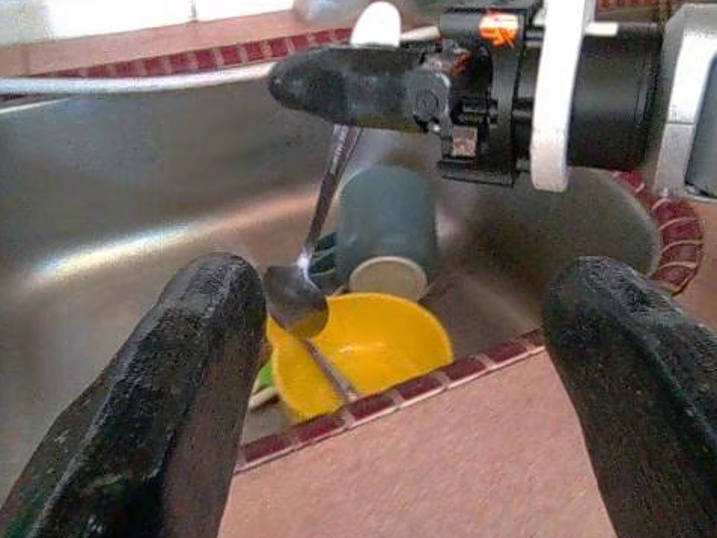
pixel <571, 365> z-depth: 9.5 centimetres
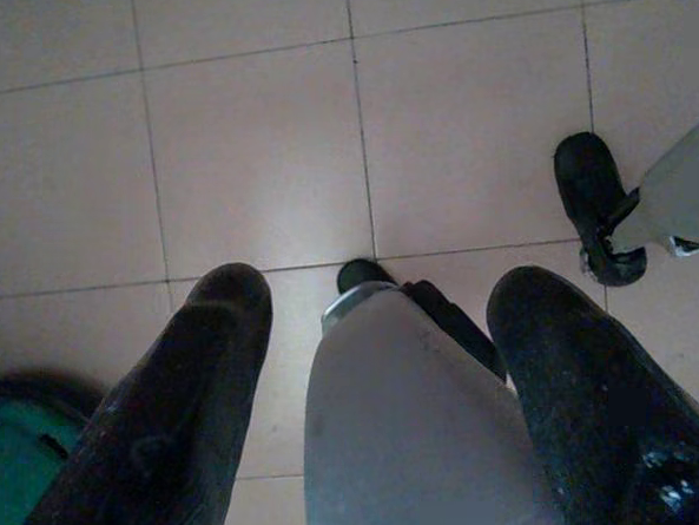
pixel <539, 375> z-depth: 8.1 centimetres
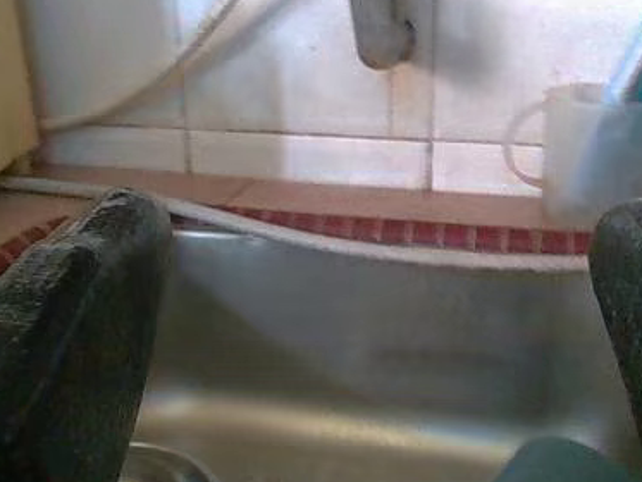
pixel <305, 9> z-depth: 47.3 centimetres
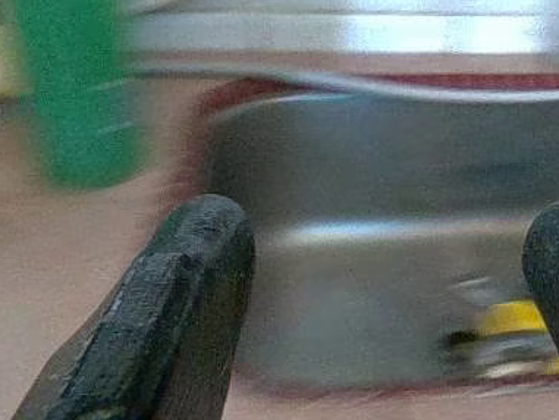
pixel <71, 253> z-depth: 28.1 centimetres
